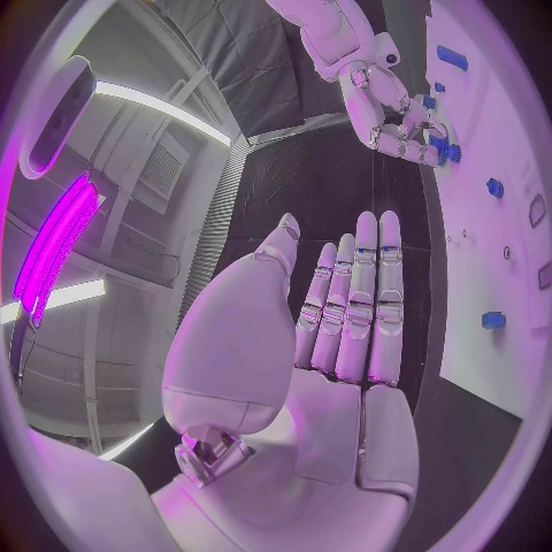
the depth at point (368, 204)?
0.67 m, roughly.
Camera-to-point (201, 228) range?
1.55 m or so.
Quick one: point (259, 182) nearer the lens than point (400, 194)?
Nope
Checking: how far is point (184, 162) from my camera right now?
It's roughly 1.99 m from the lens.
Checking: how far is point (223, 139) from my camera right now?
About 1.62 m from the camera.
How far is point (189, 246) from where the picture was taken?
It's about 1.69 m away.
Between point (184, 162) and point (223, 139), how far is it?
About 0.90 m, straight-line.
